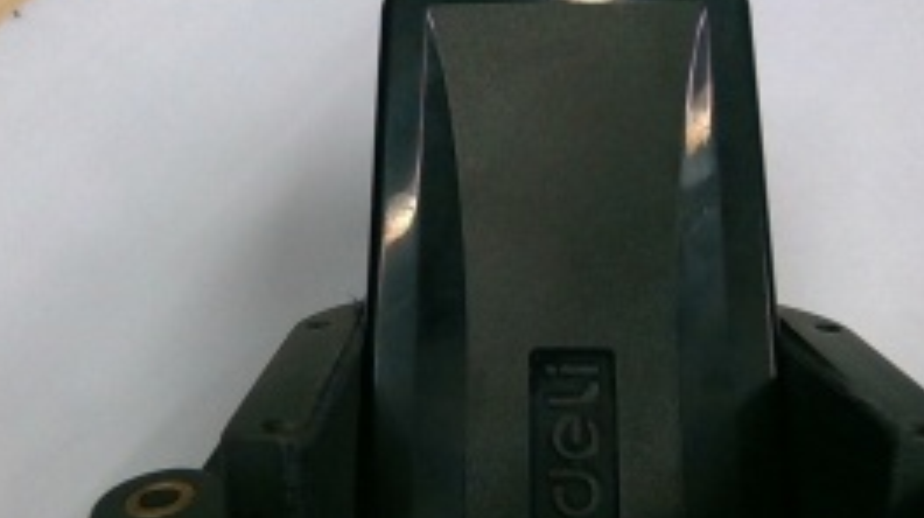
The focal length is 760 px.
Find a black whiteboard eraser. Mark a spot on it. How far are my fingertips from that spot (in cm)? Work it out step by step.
Where the fingertips would meet: pixel (562, 362), depth ≈ 11.4 cm
Black whiteboard eraser: pixel (568, 365), depth ≈ 8.2 cm
Forward = object depth - fingertip depth = 8.2 - 11.4 = -3.2 cm
Right of the fingertips ≈ -0.2 cm
Down from the fingertips ≈ -0.2 cm
Total distance = √(forward² + right² + down²) = √((-3.2)² + (-0.2)² + (-0.2)²) = 3.2 cm
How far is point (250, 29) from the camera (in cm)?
18.1
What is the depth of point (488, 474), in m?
0.079
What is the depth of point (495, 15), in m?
0.091
